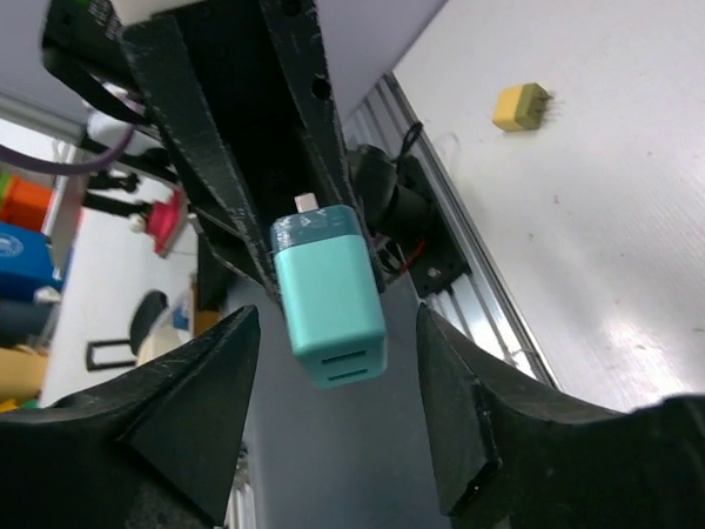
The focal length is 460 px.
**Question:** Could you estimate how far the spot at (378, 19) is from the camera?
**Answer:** Roughly 67.0 cm

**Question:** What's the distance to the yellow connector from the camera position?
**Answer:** Roughly 46.3 cm

